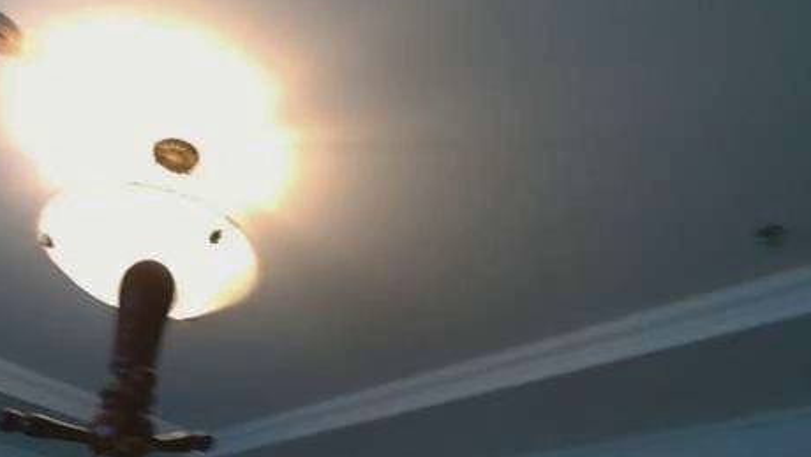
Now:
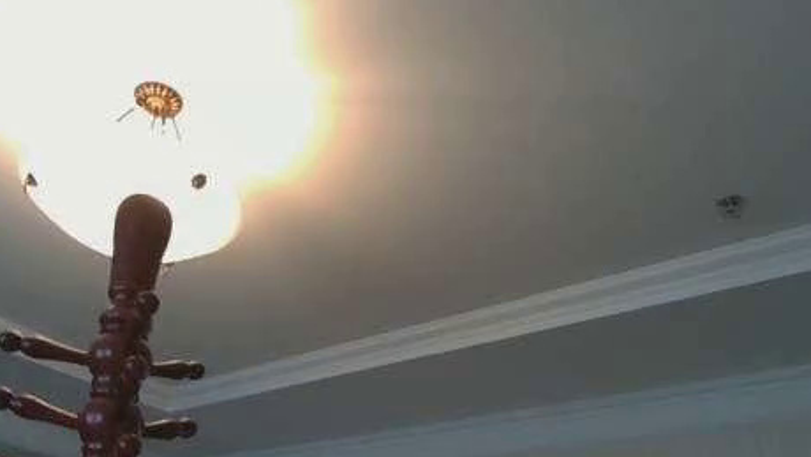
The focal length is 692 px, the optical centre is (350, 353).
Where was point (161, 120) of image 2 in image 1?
[178, 175]
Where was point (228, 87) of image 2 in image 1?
[244, 140]
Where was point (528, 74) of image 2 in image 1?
[547, 114]
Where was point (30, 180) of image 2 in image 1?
[48, 242]
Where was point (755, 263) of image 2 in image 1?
[800, 294]
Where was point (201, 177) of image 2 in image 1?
[217, 232]
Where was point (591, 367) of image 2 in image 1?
[631, 405]
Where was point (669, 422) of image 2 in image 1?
out of view
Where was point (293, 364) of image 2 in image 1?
[323, 410]
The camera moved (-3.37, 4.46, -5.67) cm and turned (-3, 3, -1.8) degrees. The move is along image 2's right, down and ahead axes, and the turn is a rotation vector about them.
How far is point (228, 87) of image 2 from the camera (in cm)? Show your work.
Same point in image 1: (244, 140)
Lens distortion: small
Corrected for the turn = (244, 140) rotated by (3, -3, 1.8) degrees = (212, 94)
Shift in x = 212 - 228 = -16 px
Pixels from centre = 212 - 350 = -138 px
Depth = (focal length * move right - pixels from centre * move ahead) / shift = (692 * (-3.37) - (-138) * (-5.67)) / (-16) = (-2332.04 - 782.46) / (-16) = -3114.5 / (-16) = 194.7 cm
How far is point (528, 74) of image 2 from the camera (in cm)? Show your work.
Same point in image 1: (547, 114)
Lens distortion: small
Corrected for the turn = (547, 114) rotated by (3, -3, 1.8) degrees = (520, 82)
Shift in x = 520 - 528 = -8 px, too small to triangulate
Estimated depth ≈ 184.1 cm
